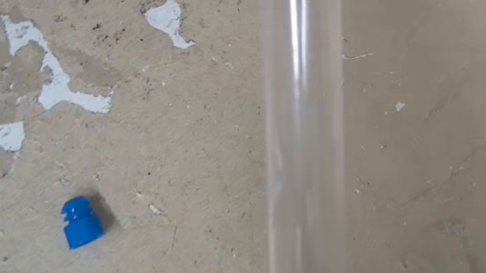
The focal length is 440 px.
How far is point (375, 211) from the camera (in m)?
0.281
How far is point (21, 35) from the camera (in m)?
0.227
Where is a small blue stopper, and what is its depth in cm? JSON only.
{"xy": [85, 229], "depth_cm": 20.6}
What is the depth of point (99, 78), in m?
0.236
